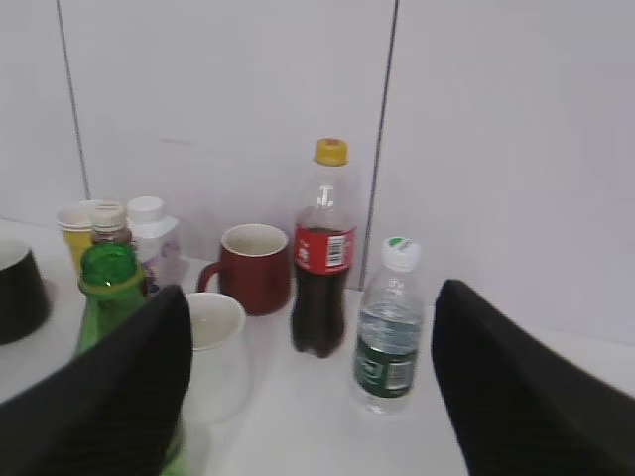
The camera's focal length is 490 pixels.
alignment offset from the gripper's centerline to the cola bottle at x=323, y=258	0.5 inches to the right / 5.3 inches down
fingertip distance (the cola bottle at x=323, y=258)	12.0 inches
